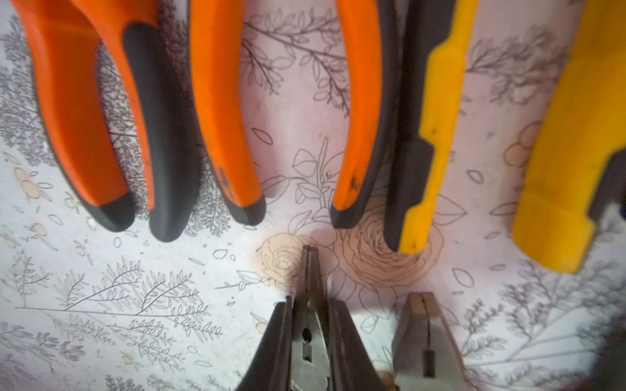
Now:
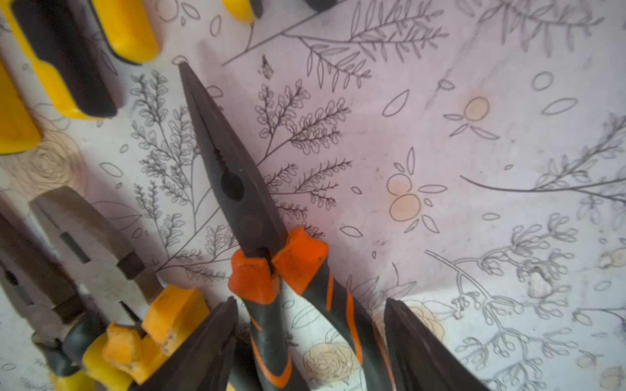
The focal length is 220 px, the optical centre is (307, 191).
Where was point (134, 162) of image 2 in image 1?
[501, 281]
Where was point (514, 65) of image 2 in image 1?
out of view
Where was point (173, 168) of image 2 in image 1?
[541, 302]
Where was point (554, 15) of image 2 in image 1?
out of view
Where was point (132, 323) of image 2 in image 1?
out of view
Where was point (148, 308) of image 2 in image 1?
out of view
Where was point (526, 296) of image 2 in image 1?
out of view
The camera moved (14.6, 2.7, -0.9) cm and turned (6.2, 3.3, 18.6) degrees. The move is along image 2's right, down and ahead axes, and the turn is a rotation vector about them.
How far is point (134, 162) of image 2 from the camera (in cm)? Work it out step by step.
Match in image 1: (501, 281)
Lens distortion: small
Without the rotation = (501, 281) rotated by (-6.2, -3.3, -18.6) degrees = (507, 239)
Parallax in x = 507 - 134 = 373 px
Pixels from centre = 507 - 307 = 200 px
Depth = (focal length · move right - pixels from centre · move ahead) / parallax = (220 · 14.6 - 200 · (-0.9)) / 373 = (3212 - (-180)) / 373 = 3392 / 373 = 9.1 cm
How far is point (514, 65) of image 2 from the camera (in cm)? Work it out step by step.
Match in image 1: out of view, so can't triangulate
Depth by eye ≈ 7.7 cm
